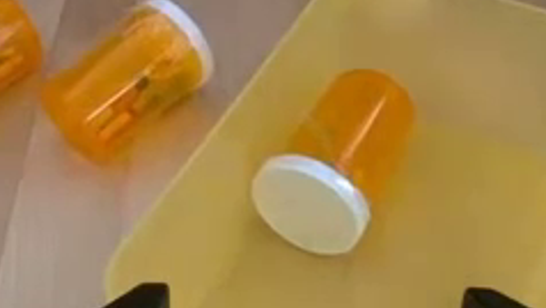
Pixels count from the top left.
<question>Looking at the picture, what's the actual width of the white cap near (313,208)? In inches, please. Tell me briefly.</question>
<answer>Around 1.7 inches across.</answer>
